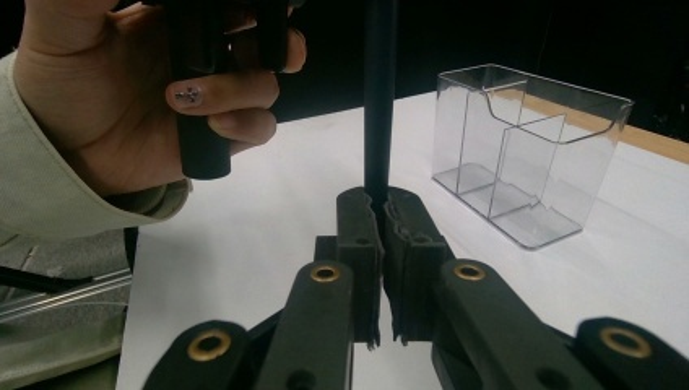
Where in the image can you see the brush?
(377,98)

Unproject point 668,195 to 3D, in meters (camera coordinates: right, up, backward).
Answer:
(0.280, -0.001, -0.303)

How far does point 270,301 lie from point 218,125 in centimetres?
12.5

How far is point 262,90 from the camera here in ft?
0.550

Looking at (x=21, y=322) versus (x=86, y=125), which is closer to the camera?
(x=86, y=125)

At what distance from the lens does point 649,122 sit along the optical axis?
4.342ft

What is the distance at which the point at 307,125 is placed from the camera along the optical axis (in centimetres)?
48.6

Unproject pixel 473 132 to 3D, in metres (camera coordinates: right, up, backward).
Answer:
(0.101, 0.048, -0.273)

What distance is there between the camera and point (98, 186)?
0.612 ft

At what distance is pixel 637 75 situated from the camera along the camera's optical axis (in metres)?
1.270

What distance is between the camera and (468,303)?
0.062 metres

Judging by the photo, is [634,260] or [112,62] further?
[634,260]

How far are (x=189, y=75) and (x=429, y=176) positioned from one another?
0.255 m

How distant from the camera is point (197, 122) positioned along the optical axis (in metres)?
0.166

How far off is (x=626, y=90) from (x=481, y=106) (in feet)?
4.765

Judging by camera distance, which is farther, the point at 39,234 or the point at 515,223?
the point at 515,223

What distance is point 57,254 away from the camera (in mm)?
1215

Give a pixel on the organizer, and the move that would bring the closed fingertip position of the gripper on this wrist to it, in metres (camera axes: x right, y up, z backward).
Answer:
(527, 153), offset (0.111, 0.034, -0.118)

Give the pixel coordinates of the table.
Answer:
(268, 220)

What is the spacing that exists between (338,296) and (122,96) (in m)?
0.159
